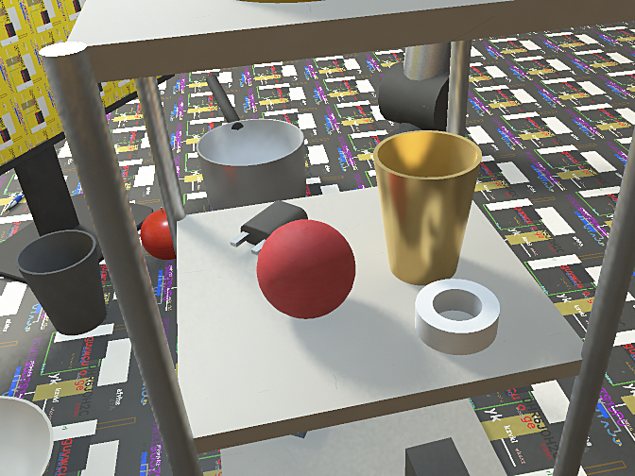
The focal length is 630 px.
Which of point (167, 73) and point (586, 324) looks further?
point (586, 324)

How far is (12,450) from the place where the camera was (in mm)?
641

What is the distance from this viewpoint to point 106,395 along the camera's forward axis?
0.71 metres

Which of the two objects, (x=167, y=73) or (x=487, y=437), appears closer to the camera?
(x=167, y=73)

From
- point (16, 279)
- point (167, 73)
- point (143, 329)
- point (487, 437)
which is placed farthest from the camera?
point (16, 279)

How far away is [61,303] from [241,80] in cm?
88.3

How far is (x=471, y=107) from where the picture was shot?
129.5cm

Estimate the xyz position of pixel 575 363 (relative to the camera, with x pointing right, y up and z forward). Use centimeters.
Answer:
(16.0, -7.8, 38.6)

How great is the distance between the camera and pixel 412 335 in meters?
0.41

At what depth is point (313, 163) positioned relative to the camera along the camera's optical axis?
1131mm

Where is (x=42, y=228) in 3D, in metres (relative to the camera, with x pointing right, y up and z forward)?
(-0.404, 0.015, 0.942)

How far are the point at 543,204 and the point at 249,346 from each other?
0.69 meters

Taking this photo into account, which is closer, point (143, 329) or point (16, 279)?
point (143, 329)

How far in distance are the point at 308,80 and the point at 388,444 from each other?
1042 mm

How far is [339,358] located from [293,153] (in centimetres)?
60.1

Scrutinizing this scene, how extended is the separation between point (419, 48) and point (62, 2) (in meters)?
0.52

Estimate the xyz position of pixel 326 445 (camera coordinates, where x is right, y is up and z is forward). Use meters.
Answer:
(0.009, -0.201, 0.613)

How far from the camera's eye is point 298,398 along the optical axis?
0.38 m

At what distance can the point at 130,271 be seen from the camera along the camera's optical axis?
28.0 centimetres

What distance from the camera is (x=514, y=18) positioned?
0.844ft

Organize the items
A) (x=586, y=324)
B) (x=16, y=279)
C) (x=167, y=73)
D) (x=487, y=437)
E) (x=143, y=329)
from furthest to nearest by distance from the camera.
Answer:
(x=16, y=279) → (x=586, y=324) → (x=487, y=437) → (x=143, y=329) → (x=167, y=73)

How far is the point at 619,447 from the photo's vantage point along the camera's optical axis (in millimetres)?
603

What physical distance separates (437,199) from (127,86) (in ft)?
2.45
